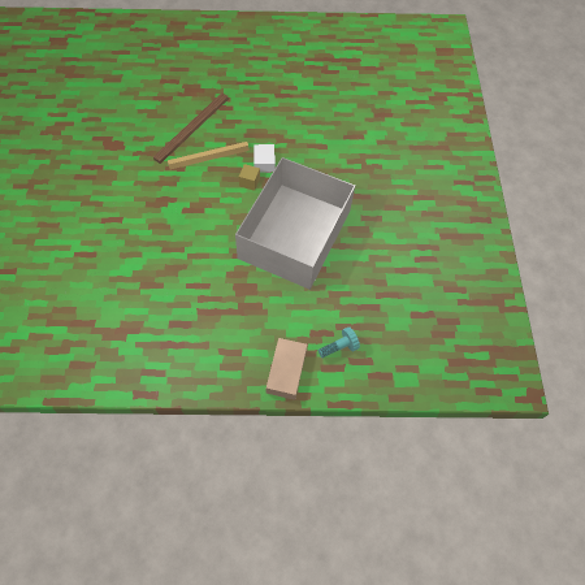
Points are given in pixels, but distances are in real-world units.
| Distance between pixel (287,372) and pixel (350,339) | 11.1 centimeters |
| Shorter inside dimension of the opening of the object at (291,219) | 13.5 centimeters |
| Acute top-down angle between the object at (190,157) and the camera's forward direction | 68° |
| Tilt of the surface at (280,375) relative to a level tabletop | 0° |
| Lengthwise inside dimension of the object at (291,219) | 17.4 centimeters |
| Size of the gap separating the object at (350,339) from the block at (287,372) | 1.8 centimeters |
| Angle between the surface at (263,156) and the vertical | 89° |
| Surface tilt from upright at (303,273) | 0° |
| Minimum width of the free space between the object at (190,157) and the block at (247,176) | 5.2 centimeters |
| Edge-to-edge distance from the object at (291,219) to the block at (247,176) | 3.8 centimeters |
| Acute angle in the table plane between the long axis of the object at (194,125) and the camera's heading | 32° |
